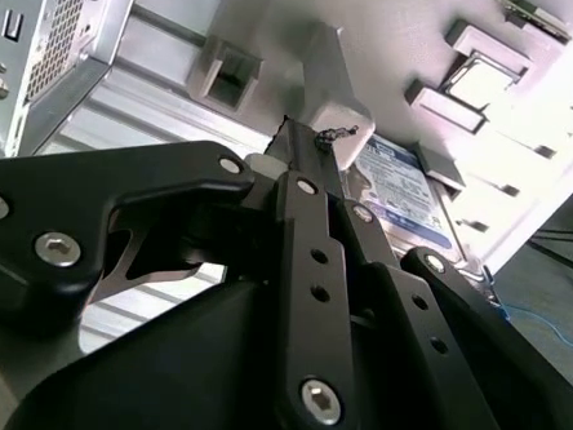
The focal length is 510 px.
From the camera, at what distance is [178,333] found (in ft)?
0.243

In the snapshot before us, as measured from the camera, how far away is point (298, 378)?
0.219 ft

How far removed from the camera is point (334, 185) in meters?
0.137

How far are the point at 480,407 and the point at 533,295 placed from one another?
1.677 meters

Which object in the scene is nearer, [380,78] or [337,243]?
[337,243]

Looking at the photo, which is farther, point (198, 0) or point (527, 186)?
point (527, 186)

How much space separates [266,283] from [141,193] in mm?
28

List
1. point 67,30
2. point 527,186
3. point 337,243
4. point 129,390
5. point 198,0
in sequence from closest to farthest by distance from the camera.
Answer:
1. point 129,390
2. point 337,243
3. point 67,30
4. point 198,0
5. point 527,186

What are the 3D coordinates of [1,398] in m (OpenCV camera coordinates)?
(-0.037, 0.024, 0.065)

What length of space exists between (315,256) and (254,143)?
300 mm

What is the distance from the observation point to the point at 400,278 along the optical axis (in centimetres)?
10.2

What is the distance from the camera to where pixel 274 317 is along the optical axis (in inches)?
3.13

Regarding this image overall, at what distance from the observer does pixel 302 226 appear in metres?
0.101

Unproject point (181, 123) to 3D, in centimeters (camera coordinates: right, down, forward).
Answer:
(-8.0, -6.9, 37.9)

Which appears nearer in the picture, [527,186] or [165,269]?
[165,269]

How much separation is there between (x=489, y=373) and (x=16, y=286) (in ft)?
0.282

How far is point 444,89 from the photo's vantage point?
1.160 ft

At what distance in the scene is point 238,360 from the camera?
0.244 ft

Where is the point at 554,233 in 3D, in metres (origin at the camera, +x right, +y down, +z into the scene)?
(0.719, 0.047, 1.408)

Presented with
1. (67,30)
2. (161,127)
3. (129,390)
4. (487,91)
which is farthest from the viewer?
(161,127)

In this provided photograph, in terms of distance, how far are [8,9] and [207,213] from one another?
0.120 meters

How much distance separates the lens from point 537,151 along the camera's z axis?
39.5cm

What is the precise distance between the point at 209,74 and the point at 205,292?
9.83 inches
